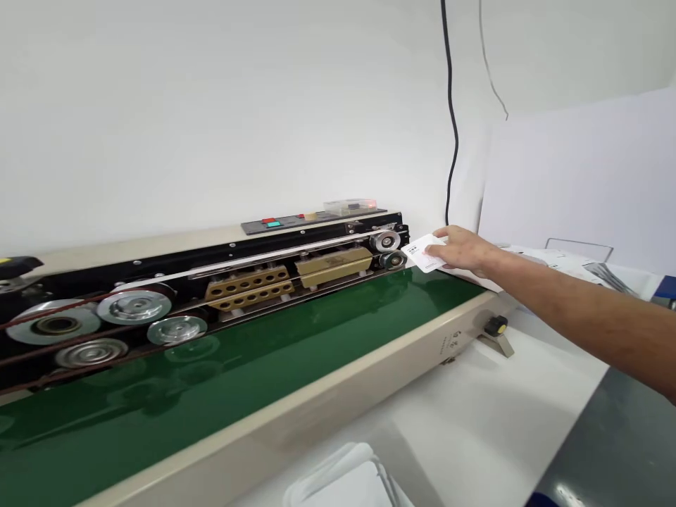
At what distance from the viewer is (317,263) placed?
32.5 cm

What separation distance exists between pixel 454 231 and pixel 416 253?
0.261 ft

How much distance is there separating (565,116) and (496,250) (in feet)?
2.622

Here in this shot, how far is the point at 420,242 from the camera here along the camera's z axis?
0.358 m

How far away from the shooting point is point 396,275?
1.281 ft

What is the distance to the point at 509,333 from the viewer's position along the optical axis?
34.5cm

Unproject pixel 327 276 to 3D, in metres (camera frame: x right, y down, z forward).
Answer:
(-0.013, 0.044, 0.343)

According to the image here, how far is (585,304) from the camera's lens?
16.3 centimetres

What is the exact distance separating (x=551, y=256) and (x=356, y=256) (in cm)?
44.2

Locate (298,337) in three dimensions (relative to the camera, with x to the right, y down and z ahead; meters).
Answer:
(-0.054, 0.161, 0.344)

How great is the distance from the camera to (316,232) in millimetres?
349

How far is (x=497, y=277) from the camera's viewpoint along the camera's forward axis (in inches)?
8.78

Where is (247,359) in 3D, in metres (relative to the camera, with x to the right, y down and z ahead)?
(-0.114, 0.183, 0.325)

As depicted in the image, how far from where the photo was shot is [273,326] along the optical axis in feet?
1.101

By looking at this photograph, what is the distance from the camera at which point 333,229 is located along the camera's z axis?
35.8 cm
